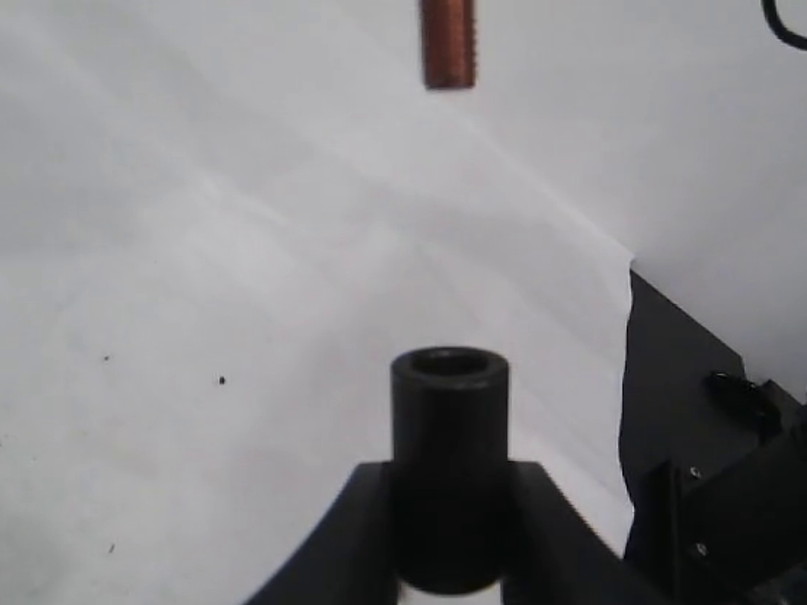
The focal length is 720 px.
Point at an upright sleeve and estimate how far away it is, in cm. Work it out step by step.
Position in the image: (451, 479)
Edges: (452, 348), (452, 595)
Span in the image = 595 - 348 = 247 px
Real span ≈ 3.8 cm
Depth = focal length × real span / span in the image = 720 × 3.8 / 247 = 11.1 cm
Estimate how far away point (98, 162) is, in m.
0.37
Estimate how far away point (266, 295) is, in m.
0.37
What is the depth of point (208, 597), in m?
0.26
